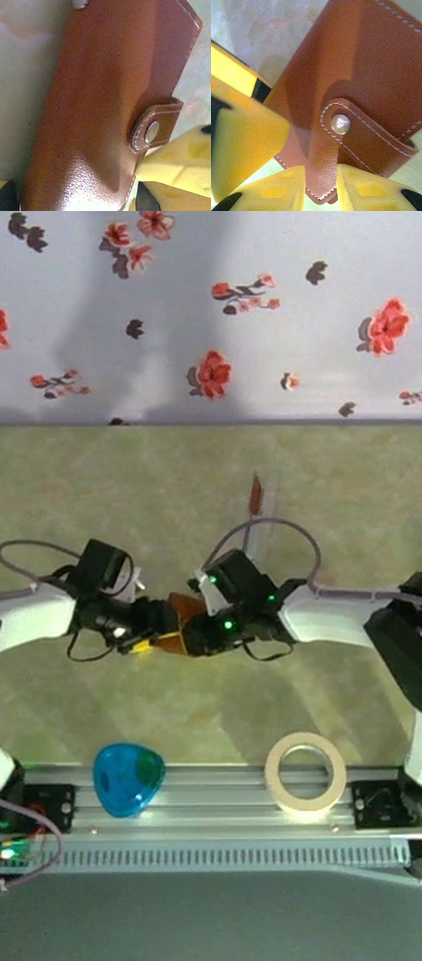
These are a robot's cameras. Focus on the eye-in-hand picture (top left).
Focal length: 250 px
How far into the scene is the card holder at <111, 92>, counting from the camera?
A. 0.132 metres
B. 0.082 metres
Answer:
B.
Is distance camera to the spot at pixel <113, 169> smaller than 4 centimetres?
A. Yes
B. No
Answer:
B.
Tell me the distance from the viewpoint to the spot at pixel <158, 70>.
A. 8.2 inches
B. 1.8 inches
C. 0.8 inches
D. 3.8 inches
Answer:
D.
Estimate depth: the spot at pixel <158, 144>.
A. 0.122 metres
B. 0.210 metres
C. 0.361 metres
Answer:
A.
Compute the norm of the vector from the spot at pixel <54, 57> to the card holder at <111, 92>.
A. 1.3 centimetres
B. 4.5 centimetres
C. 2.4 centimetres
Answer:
C.
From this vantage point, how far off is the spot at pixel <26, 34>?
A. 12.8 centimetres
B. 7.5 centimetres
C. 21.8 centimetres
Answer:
B.
